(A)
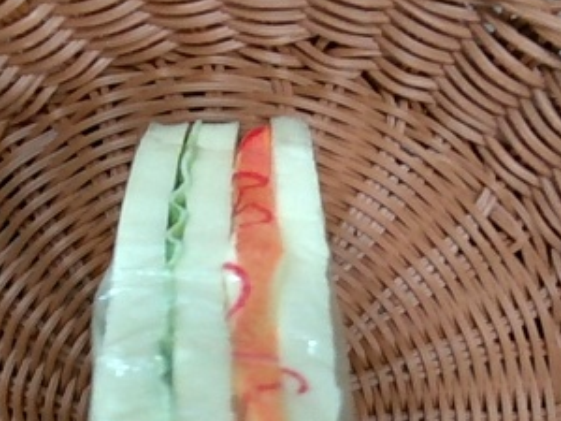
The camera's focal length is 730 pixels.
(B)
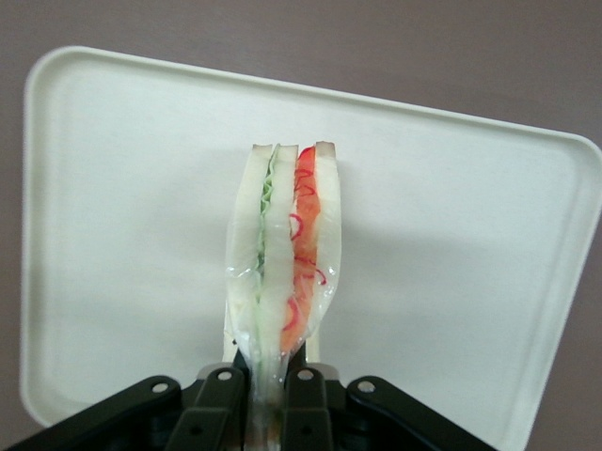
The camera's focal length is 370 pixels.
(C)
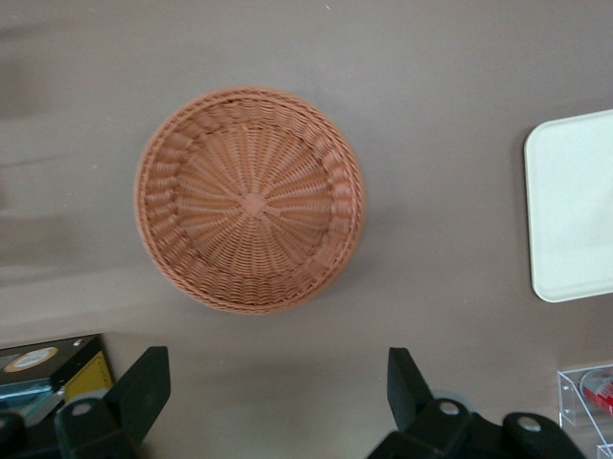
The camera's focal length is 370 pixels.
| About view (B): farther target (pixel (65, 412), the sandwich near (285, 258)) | pixel (65, 412) |
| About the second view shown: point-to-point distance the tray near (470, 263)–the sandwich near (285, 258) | 0.178 metres |
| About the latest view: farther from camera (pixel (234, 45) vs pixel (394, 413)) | pixel (234, 45) |
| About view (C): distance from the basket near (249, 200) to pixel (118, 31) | 0.277 metres |
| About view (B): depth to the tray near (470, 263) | 0.261 metres |
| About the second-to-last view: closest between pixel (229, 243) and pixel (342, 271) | pixel (229, 243) |
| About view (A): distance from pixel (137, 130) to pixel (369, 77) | 0.070 metres |
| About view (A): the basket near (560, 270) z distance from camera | 0.219 metres |
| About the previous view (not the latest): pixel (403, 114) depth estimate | 0.239 metres |
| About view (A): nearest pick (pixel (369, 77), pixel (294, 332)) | pixel (294, 332) |
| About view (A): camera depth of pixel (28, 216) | 0.220 metres |
